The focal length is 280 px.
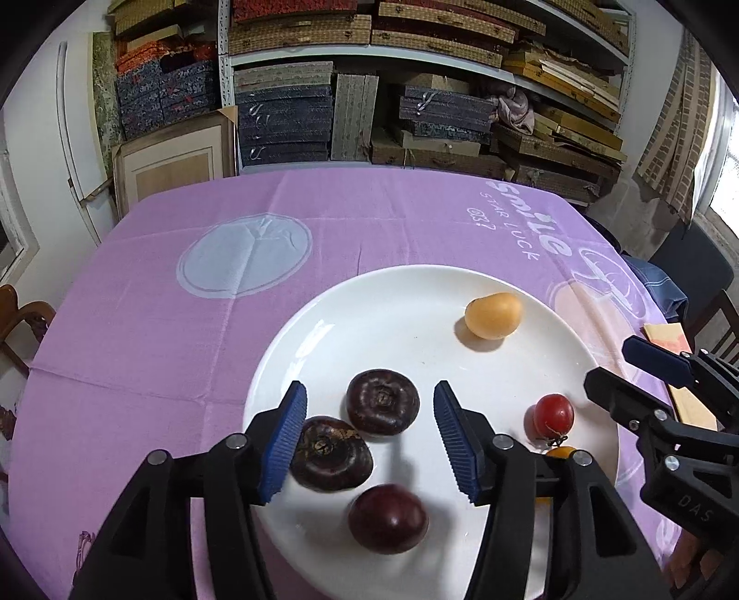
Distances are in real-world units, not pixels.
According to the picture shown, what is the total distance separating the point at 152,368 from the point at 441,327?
255 millimetres

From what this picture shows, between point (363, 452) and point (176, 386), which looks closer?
point (363, 452)

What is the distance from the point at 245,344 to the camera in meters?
0.216

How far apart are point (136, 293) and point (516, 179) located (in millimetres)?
1365

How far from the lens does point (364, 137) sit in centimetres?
102.7

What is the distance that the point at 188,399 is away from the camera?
17.8 centimetres

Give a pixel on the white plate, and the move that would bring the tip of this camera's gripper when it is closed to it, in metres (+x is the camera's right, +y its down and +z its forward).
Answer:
(324,323), offset (-0.034, -0.028, 0.069)

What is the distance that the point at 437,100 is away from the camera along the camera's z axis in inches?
35.05

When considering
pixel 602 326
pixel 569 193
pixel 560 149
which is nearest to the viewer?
pixel 602 326

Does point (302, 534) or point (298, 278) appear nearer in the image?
point (302, 534)

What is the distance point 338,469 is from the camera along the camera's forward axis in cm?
13.4

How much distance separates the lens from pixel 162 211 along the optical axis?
36.8cm

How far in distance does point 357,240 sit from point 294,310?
0.398 feet

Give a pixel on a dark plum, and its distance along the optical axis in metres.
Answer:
[388,518], 0.106 metres

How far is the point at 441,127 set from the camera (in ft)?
3.171

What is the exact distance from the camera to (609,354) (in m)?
0.230

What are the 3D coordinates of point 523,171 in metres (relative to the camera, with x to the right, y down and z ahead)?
(0.684, -0.647, 1.023)

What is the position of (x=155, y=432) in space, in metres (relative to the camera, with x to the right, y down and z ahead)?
(-0.165, 0.089, 0.156)

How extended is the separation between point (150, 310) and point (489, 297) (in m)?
0.323
